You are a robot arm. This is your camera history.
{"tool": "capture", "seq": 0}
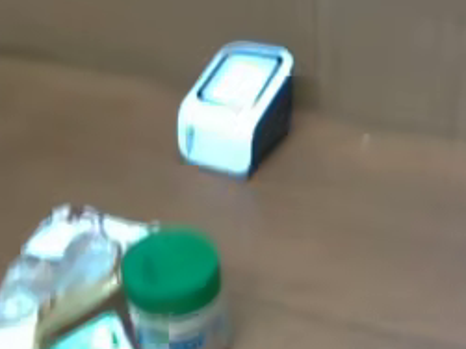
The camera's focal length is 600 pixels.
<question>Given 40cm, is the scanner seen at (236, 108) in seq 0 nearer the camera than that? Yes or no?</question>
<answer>No.</answer>
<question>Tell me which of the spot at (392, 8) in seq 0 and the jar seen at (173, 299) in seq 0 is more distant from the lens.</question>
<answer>spot at (392, 8) in seq 0</answer>
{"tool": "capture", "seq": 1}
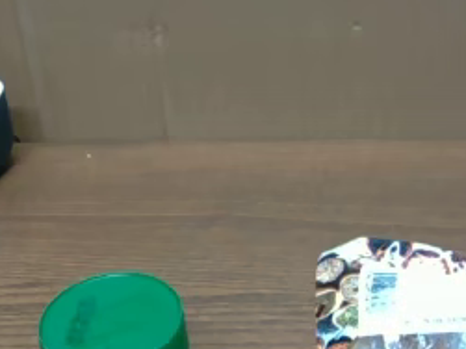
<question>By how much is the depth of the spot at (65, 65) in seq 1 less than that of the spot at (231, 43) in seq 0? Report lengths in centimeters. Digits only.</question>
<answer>9.8</answer>
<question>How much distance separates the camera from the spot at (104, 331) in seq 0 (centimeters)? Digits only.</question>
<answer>42.1</answer>
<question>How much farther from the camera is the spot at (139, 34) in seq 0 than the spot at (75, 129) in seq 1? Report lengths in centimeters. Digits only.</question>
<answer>13.6</answer>
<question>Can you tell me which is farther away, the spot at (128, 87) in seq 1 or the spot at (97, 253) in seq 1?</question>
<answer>spot at (128, 87) in seq 1</answer>
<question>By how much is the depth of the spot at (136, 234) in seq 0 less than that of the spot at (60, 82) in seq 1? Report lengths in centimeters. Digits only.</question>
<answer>17.2</answer>
